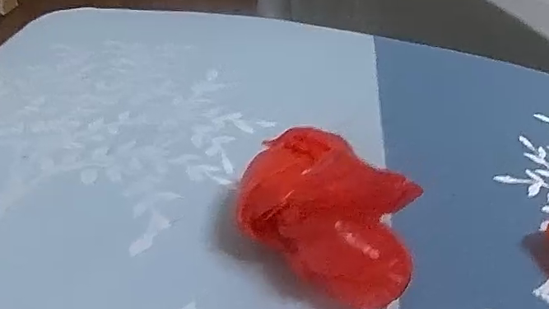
the crumpled red bag measured width ... 4.8 centimeters
the crumpled red bag len ... 7.1 centimeters
